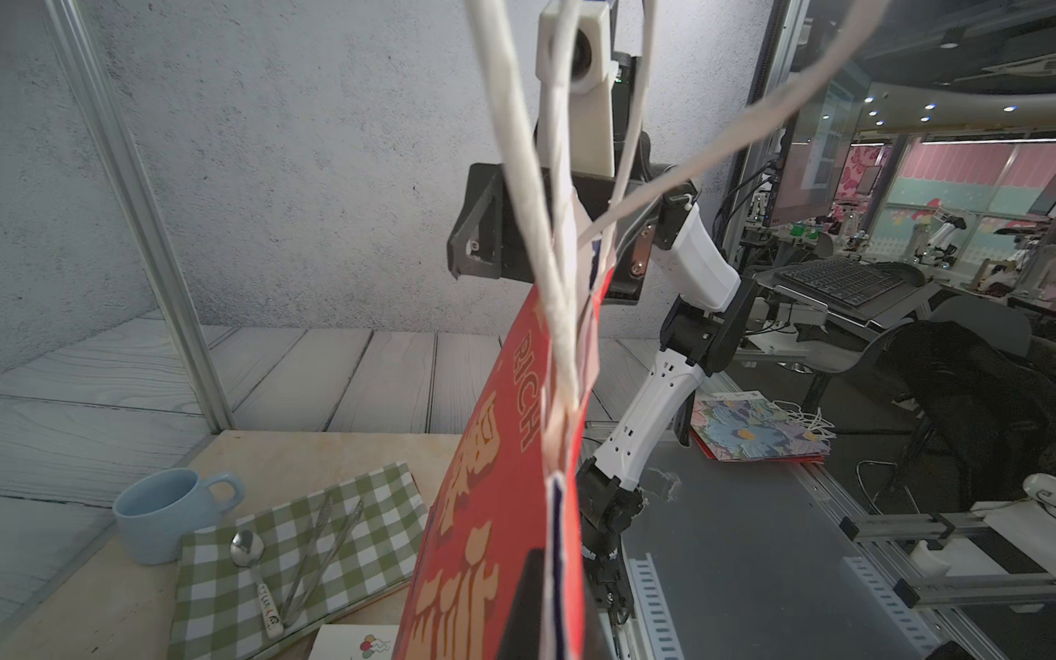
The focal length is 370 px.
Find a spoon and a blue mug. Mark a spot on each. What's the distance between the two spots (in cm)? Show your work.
Spoon: pixel (247, 544), depth: about 52.5 cm
Blue mug: pixel (166, 505), depth: about 54.2 cm
Difference in the image plane: about 14.1 cm
Depth difference = 54.2 - 52.5 = 1.7 cm
Total distance = sqrt(difference in the image plane^2 + depth difference^2) = sqrt(14.1^2 + 1.7^2) = 14.2 cm
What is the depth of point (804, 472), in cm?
78.8
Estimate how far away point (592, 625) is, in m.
0.076
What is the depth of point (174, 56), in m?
0.525
